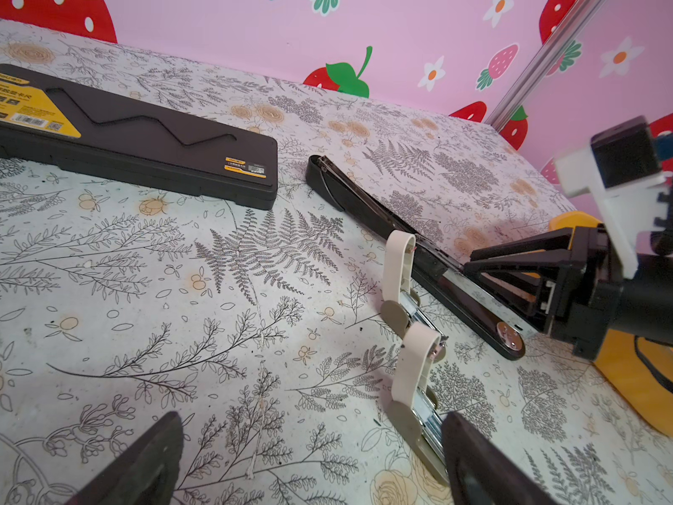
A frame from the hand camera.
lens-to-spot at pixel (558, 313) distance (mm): 237
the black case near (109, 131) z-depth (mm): 232
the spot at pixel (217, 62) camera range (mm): 454
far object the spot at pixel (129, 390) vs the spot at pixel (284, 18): spot at pixel (284, 18)
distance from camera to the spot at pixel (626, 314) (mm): 217
